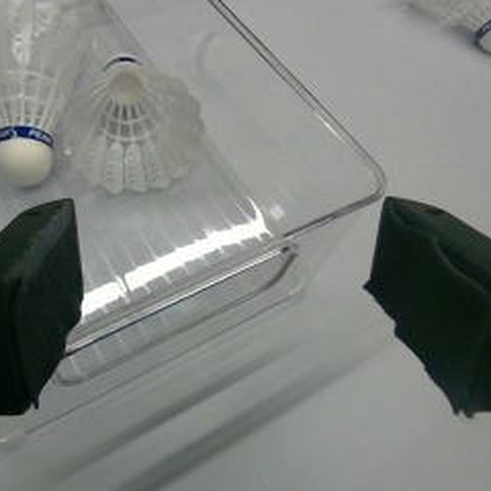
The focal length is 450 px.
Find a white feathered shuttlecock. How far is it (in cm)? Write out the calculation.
Location: (134, 131)
Endpoints: (71, 101), (193, 159)
Size in pixels = sqrt((193 - 71)**2 + (159 - 101)**2) = 135 px
Actual size ~ 6.6 cm
Depth = focal length * actual size / size in pixels = 450 * 6.6 / 135 = 22.0 cm
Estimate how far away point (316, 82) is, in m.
0.29
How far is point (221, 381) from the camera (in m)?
0.18
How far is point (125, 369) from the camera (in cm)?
18.2
